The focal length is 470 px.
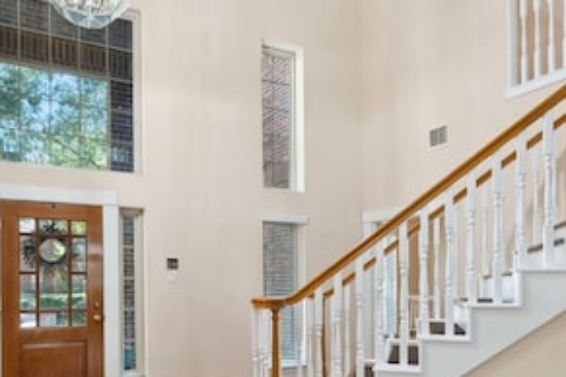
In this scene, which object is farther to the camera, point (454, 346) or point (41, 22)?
point (41, 22)

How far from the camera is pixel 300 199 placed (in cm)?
534

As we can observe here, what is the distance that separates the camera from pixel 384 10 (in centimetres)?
585

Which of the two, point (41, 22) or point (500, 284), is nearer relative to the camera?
point (500, 284)

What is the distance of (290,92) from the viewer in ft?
18.8

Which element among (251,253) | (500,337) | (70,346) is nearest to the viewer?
(500,337)

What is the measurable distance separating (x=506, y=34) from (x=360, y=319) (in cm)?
322

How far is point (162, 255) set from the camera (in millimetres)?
4462

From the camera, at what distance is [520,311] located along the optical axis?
2272 millimetres

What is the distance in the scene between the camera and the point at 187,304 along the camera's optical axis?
449 centimetres

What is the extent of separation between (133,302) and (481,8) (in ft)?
13.9

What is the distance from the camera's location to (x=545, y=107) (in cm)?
246

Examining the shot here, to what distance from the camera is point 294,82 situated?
225 inches

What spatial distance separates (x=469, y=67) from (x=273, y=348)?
3516 millimetres

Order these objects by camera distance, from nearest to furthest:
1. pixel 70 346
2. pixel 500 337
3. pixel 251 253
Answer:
pixel 500 337 < pixel 70 346 < pixel 251 253

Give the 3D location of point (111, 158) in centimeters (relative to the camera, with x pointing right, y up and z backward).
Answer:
(-165, 25, -453)

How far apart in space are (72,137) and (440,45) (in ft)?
12.1

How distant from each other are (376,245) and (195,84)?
3.03 metres

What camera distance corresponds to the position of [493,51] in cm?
458

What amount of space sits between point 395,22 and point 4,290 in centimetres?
485

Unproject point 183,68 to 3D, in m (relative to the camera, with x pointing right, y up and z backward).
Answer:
(-1.00, 1.13, -4.93)

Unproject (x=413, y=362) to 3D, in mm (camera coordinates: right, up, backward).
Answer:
(755, -1023, -2614)
